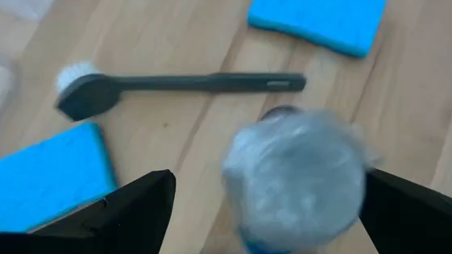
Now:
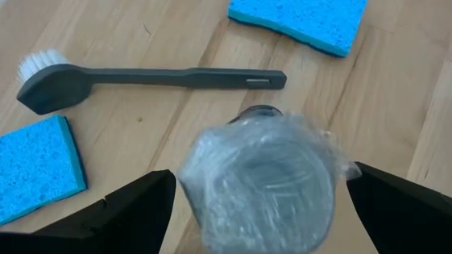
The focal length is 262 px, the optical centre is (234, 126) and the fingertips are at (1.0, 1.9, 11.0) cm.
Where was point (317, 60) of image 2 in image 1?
[337, 61]
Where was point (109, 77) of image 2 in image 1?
[135, 85]
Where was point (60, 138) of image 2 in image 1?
[92, 143]
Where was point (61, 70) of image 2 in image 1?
[92, 80]
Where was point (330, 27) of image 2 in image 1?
[348, 29]
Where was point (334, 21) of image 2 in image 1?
[352, 22]
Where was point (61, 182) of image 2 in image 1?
[94, 185]
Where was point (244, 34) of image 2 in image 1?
[263, 38]
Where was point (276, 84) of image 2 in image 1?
[296, 86]
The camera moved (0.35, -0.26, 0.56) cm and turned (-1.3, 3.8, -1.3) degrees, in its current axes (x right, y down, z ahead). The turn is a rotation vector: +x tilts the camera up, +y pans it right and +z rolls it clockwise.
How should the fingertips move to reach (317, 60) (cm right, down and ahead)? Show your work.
Same point in image 1: (337, 61)
Lens distortion: small
Without the rotation = (337, 61) rotated by (1.3, -3.8, 1.3) degrees = (319, 58)
Disparity in x = 319 - 317 = 2 px, too small to triangulate
Depth ~ 22.0 cm
Right of the camera = (x - centre x) * depth / focal length = (317 - 234) * 22.0 / 262 = 7.0 cm
Down from the camera = (y - centre y) * depth / focal length = (60 - 126) * 22.0 / 262 = -5.5 cm
Offset = (right, down, depth) - fingertips = (7.0, -5.5, 22.0) - (1.0, 1.9, 11.0) = (6.0, -7.4, 11.0) cm
Would the fingertips close on that exact spot? no
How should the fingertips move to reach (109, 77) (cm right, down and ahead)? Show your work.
Same point in image 1: (135, 85)
Lens distortion: small
Without the rotation = (135, 85) rotated by (1.3, -3.8, 1.3) degrees = (115, 75)
Disparity in x = 115 - 109 = 6 px, too small to triangulate
Depth ~ 20.2 cm
Right of the camera ~ -9.8 cm
Down from the camera ~ -3.8 cm
Offset = (right, down, depth) - fingertips = (-9.8, -3.8, 20.2) - (1.0, 1.9, 11.0) = (-10.8, -5.7, 9.2) cm
Would the fingertips close on that exact spot? no
